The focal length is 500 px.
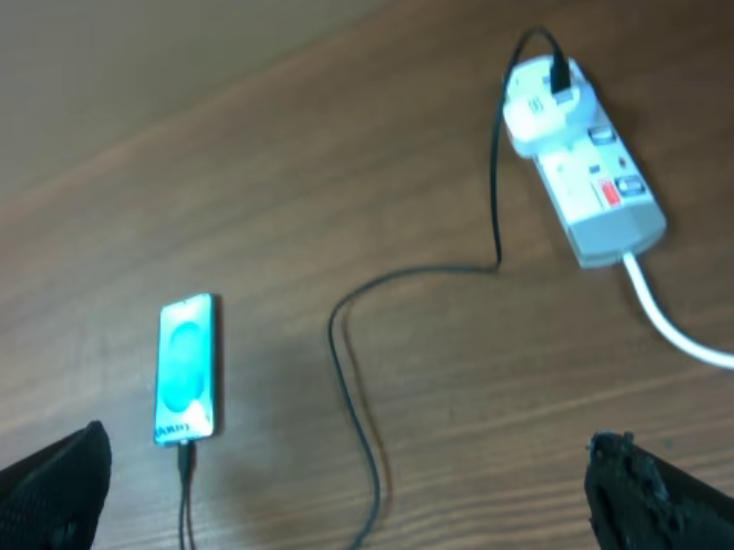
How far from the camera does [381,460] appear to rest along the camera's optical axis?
38.8cm

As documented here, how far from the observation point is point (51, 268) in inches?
25.26

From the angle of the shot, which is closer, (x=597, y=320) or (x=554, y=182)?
(x=597, y=320)

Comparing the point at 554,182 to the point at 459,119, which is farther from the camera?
the point at 459,119

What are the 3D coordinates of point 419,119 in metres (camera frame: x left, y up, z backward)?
(-0.055, 0.162, -0.519)

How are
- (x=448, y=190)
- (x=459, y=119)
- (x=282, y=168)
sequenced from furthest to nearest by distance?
(x=282, y=168)
(x=459, y=119)
(x=448, y=190)

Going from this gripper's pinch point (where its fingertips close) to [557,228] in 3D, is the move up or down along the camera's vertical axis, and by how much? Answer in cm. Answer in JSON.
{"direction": "up", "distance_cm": 7.3}

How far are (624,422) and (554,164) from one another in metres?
0.207

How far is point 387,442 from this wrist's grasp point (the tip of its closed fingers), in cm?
31.3

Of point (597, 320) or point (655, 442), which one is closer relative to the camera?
point (655, 442)

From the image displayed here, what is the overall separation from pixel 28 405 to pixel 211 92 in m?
0.453

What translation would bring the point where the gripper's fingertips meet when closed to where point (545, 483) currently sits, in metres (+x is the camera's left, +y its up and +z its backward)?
(-0.125, -0.109, -0.248)

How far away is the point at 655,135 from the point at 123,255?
0.578 metres

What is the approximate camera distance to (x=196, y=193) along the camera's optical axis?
1.961ft

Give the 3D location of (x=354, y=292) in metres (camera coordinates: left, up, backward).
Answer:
(0.012, -0.016, -0.459)

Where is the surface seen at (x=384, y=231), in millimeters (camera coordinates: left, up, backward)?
(-16, 42, -476)

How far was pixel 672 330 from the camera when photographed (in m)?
0.346

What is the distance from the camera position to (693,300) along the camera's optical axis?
1.174ft

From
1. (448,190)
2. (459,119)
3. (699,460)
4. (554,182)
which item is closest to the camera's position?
(699,460)

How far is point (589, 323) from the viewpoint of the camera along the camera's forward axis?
0.377 m

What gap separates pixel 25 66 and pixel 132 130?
0.145 meters

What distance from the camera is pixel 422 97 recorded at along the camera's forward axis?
0.531 m

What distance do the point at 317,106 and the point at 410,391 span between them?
1.179 ft

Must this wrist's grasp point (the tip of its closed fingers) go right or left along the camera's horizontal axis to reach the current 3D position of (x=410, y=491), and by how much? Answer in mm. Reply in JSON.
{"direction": "right", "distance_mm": 36}

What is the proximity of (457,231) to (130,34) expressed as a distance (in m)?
0.458

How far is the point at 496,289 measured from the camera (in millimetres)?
413

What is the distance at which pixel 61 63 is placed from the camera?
0.589 m
